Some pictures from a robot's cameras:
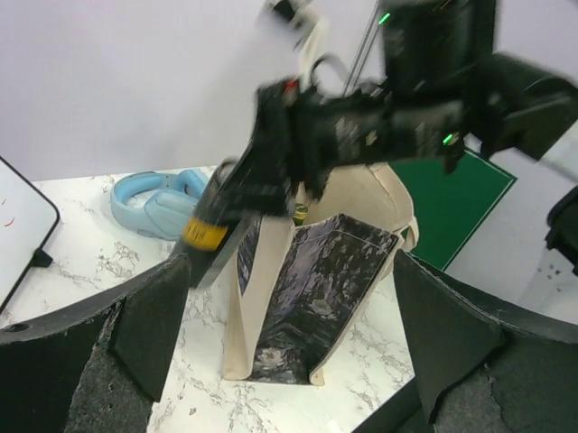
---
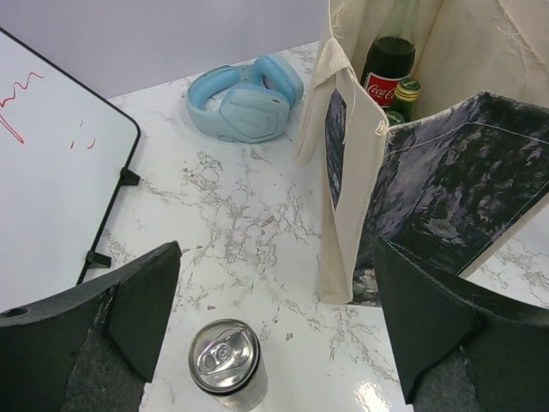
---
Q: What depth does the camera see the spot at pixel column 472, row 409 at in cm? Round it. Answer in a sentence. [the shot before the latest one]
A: The depth is 8 cm.
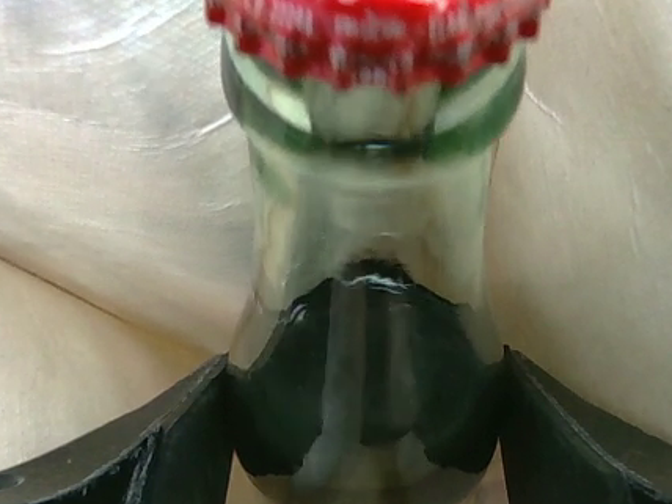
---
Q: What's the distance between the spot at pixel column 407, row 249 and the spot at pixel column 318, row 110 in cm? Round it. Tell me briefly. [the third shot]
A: Straight line: 3 cm.
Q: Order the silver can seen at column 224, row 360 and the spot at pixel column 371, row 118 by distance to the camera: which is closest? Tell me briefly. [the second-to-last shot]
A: The spot at pixel column 371, row 118, it seems.
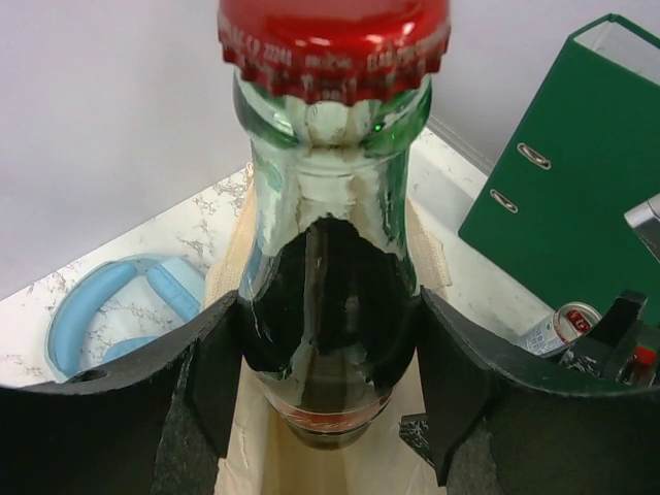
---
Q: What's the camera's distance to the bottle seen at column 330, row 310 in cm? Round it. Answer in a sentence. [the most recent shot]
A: I'd say 11 cm.
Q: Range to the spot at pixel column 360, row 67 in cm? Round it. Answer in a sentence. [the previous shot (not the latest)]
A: The depth is 7 cm.
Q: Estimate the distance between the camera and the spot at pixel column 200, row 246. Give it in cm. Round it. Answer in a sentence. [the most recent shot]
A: I'd estimate 58 cm.
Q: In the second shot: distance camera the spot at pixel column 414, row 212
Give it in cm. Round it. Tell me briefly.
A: About 32 cm from the camera.
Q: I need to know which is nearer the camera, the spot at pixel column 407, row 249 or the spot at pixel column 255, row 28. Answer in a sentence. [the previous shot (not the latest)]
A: The spot at pixel column 255, row 28 is closest.
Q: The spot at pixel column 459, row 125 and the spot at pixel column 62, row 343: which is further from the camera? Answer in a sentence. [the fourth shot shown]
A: The spot at pixel column 459, row 125 is deeper.
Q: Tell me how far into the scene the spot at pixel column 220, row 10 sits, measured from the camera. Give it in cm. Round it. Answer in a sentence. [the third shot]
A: The camera is 7 cm from the spot at pixel column 220, row 10.
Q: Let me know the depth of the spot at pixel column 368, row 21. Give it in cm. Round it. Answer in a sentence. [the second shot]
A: The depth is 41 cm.
